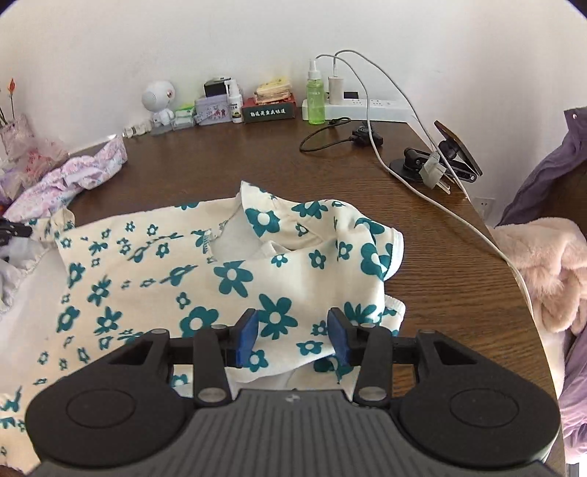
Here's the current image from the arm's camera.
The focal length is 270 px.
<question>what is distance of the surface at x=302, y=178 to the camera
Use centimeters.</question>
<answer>33.4 centimeters</answer>
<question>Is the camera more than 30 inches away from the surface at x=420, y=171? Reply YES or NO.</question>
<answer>NO</answer>
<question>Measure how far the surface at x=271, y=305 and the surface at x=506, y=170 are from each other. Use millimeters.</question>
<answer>842 millimeters</answer>
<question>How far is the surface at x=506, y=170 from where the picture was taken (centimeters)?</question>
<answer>61.8 centimeters</answer>
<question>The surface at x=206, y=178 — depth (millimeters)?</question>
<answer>361 millimeters</answer>
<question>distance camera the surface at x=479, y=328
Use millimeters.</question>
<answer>168 millimeters</answer>
